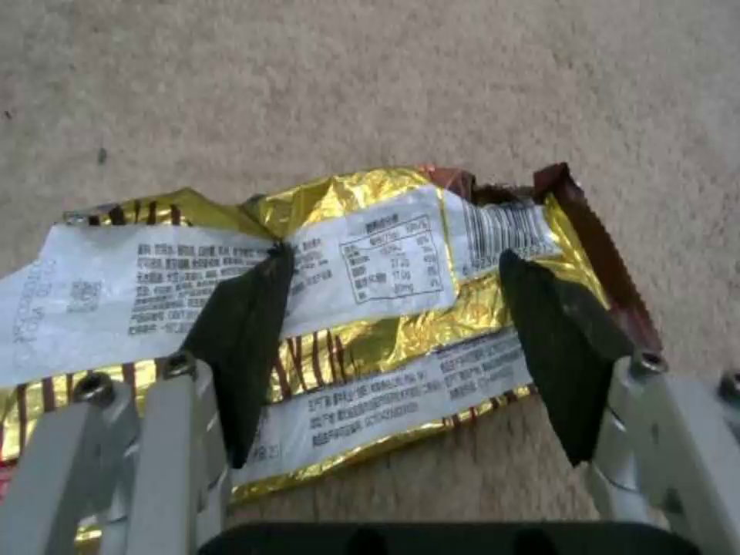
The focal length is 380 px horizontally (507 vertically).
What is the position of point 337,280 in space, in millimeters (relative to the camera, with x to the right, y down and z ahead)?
(-13, 1, 148)

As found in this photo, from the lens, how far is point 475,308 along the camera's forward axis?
0.503 ft

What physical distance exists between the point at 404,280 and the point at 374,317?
17 mm

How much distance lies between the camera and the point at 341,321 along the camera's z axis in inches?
5.66

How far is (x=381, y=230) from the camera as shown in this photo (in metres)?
0.156

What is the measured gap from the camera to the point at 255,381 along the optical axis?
0.345 ft

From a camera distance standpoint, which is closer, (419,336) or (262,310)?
(262,310)

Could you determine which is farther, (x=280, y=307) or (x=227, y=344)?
(x=280, y=307)

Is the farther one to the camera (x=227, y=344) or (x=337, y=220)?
(x=337, y=220)

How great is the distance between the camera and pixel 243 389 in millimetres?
98

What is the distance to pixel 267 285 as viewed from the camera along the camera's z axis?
0.115m

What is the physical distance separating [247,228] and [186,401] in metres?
0.075

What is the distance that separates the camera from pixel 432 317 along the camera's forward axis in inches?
5.91

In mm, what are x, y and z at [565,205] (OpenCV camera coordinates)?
(89, -25, 170)

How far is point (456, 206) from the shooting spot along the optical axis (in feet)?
0.530

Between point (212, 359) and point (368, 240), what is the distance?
0.259 ft

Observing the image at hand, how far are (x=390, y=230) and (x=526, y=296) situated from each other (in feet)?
0.188

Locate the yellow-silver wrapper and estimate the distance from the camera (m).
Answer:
(361, 308), 0.146 m
